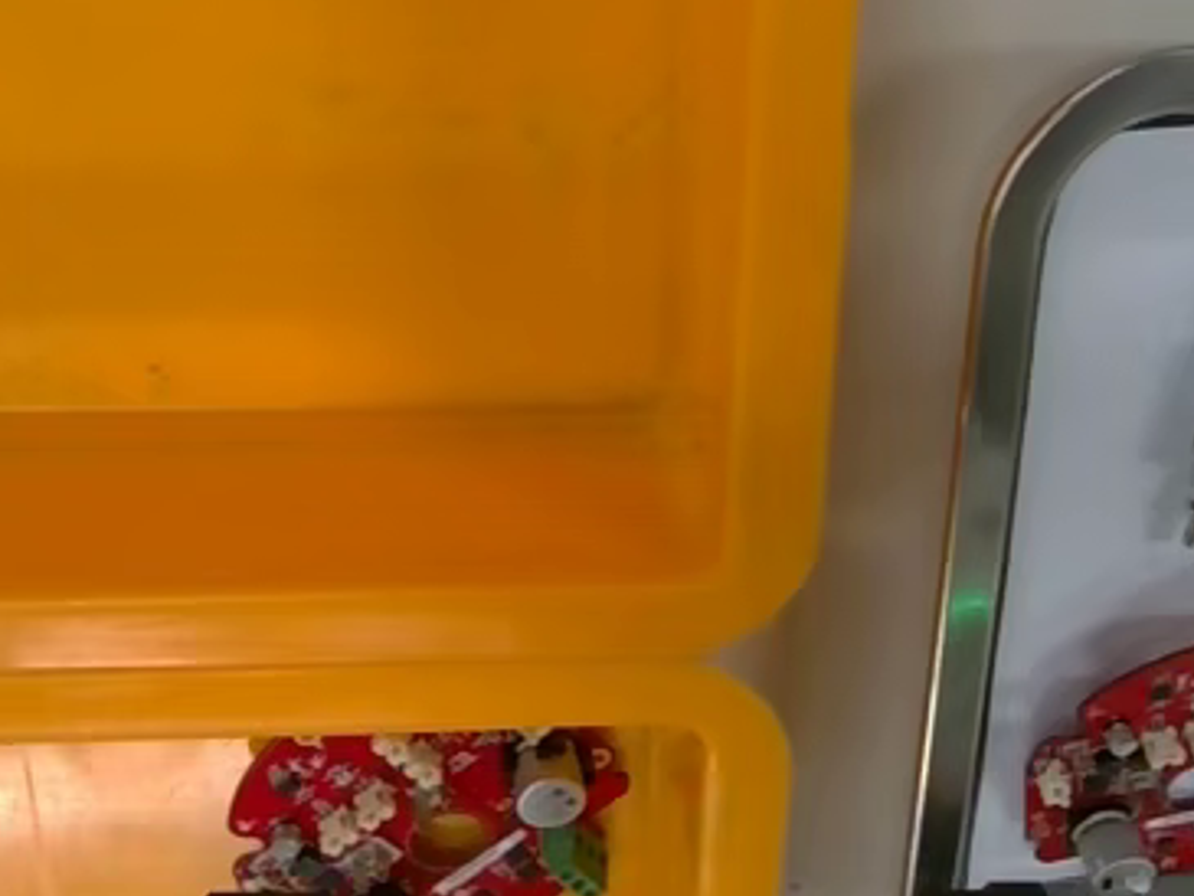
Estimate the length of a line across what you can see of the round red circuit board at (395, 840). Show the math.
Real size ≈ 6.9 cm
Edges: (250, 840), (538, 840)
Size in the image = 538 - 250 = 288 px
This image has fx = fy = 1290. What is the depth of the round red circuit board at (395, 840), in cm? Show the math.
Distance = focal length · real size / size in the image = 1290 · 6.9 / 288 = 30.9 cm
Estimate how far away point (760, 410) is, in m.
0.215
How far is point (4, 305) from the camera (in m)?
0.264
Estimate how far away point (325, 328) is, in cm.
27.2
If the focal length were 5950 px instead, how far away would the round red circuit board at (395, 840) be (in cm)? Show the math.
Distance = focal length · real size / size in the image = 5950 · 6.9 / 288 = 142.6 cm
